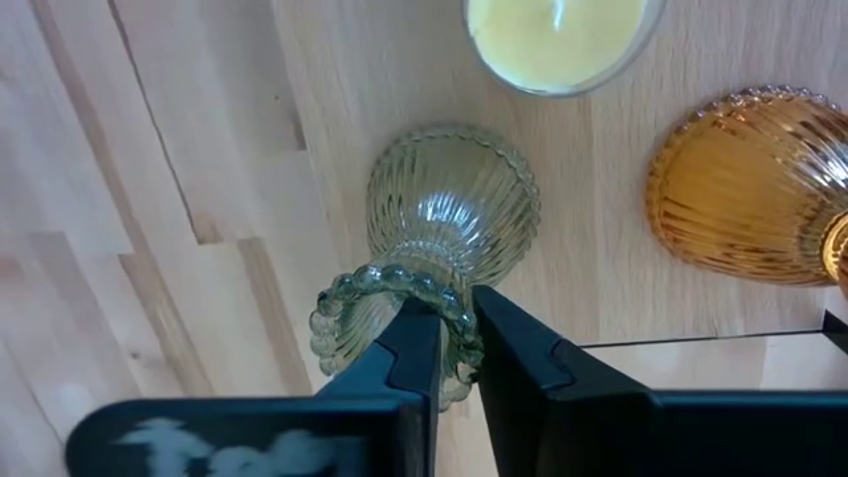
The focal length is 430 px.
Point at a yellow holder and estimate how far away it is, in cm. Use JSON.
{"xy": [742, 192], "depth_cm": 13.3}
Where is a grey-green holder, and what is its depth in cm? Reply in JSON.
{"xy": [444, 232], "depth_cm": 12.6}
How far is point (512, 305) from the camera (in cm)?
9.1
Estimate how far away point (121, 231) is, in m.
0.255
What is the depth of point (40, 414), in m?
0.326
